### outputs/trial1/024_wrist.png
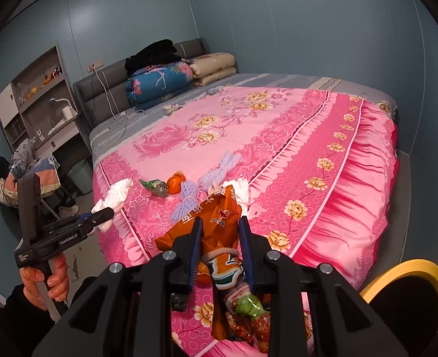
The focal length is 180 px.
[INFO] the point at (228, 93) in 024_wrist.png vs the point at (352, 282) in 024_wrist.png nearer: The point at (352, 282) in 024_wrist.png.
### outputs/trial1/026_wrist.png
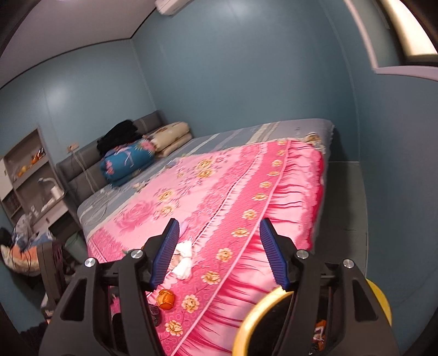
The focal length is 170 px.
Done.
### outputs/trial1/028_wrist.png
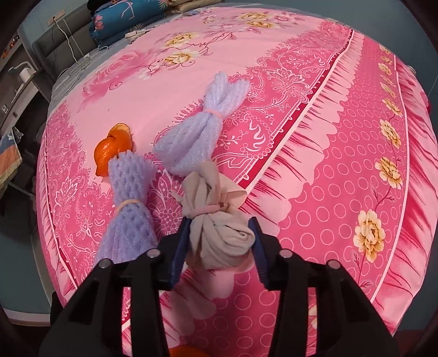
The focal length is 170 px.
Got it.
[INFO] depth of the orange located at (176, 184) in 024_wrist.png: 455mm.
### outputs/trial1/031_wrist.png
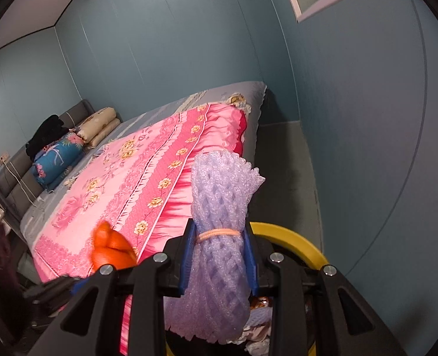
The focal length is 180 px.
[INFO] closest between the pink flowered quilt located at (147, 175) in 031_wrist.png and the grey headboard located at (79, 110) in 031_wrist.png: The pink flowered quilt.
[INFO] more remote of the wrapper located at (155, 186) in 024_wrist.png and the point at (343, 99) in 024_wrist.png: The point at (343, 99) in 024_wrist.png.
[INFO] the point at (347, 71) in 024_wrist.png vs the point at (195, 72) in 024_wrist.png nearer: The point at (347, 71) in 024_wrist.png.
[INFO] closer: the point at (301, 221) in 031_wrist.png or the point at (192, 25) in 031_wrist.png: The point at (301, 221) in 031_wrist.png.
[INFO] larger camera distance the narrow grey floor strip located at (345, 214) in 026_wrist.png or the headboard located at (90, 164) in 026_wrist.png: The headboard.
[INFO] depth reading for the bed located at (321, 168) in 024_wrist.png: 402mm.
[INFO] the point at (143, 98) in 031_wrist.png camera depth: 1807mm.
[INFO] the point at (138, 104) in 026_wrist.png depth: 2300mm.
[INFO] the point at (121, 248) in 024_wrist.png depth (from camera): 351mm.
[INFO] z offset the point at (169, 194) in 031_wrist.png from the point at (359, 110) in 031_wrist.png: 284mm.
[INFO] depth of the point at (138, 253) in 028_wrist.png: 110mm.
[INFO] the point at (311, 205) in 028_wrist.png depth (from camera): 138mm.
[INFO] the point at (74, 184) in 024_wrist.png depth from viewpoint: 1439mm.
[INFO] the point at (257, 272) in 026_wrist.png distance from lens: 358mm.
